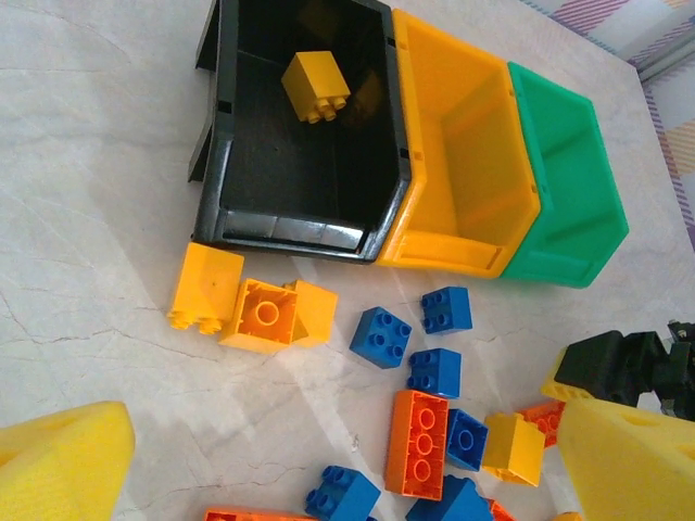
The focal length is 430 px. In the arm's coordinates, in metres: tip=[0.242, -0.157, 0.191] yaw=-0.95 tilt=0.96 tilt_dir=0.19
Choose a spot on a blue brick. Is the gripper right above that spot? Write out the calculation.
Blue brick: pixel (380, 341)
Where the gripper would land: (182, 429)
Offset right in the image ≈ 0.117 m
Offset up in the image ≈ 0.055 m
Image right, in the arm's axes = (cos(yaw), sin(yaw)) = (cos(-0.95), sin(-0.95)) = (0.582, -0.813)
Image up, in the arm's axes = (-sin(yaw), cos(yaw)) = (0.813, 0.582)
Move = offset right * image right + offset up * image up = 0.117 * (0.582, -0.813) + 0.055 * (0.813, 0.582) = (0.113, -0.063) m
Target = tip + move = (0.242, -0.157) + (0.113, -0.063) = (0.355, -0.220) m
Distance to move = sqrt(0.113^2 + (-0.063)^2) = 0.129 m
Lined up (within 0.02 m)? 0.129 >= 0.02, so no
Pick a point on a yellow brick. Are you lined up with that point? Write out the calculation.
Yellow brick: pixel (315, 84)
Where the gripper would land: (182, 429)
Offset right in the image ≈ 0.053 m
Offset up in the image ≈ 0.231 m
Image right, in the arm's axes = (cos(yaw), sin(yaw)) = (cos(-0.95), sin(-0.95)) = (0.582, -0.813)
Image up, in the arm's axes = (-sin(yaw), cos(yaw)) = (0.813, 0.582)
Move = offset right * image right + offset up * image up = 0.053 * (0.582, -0.813) + 0.231 * (0.813, 0.582) = (0.219, 0.091) m
Target = tip + move = (0.242, -0.157) + (0.219, 0.091) = (0.461, -0.066) m
Distance to move = sqrt(0.219^2 + 0.091^2) = 0.237 m
Lined up (within 0.02 m)? 0.237 >= 0.02, so no
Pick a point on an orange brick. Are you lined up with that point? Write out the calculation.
Orange brick: pixel (418, 426)
Where the gripper would land: (182, 429)
Offset right in the image ≈ 0.147 m
Offset up in the image ≈ 0.002 m
Image right, in the arm's axes = (cos(yaw), sin(yaw)) = (cos(-0.95), sin(-0.95)) = (0.582, -0.813)
Image up, in the arm's axes = (-sin(yaw), cos(yaw)) = (0.813, 0.582)
Move = offset right * image right + offset up * image up = 0.147 * (0.582, -0.813) + 0.002 * (0.813, 0.582) = (0.087, -0.118) m
Target = tip + move = (0.242, -0.157) + (0.087, -0.118) = (0.329, -0.275) m
Distance to move = sqrt(0.087^2 + (-0.118)^2) = 0.147 m
Lined up (within 0.02 m)? 0.147 >= 0.02, so no
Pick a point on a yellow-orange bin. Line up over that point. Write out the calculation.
Yellow-orange bin: pixel (471, 205)
Where the gripper would land: (182, 429)
Offset right in the image ≈ 0.211 m
Offset up in the image ≈ 0.181 m
Image right, in the arm's axes = (cos(yaw), sin(yaw)) = (cos(-0.95), sin(-0.95)) = (0.582, -0.813)
Image up, in the arm's axes = (-sin(yaw), cos(yaw)) = (0.813, 0.582)
Move = offset right * image right + offset up * image up = 0.211 * (0.582, -0.813) + 0.181 * (0.813, 0.582) = (0.270, -0.066) m
Target = tip + move = (0.242, -0.157) + (0.270, -0.066) = (0.512, -0.223) m
Distance to move = sqrt(0.270^2 + (-0.066)^2) = 0.278 m
Lined up before the move (within 0.02 m)? 0.278 >= 0.02, so no
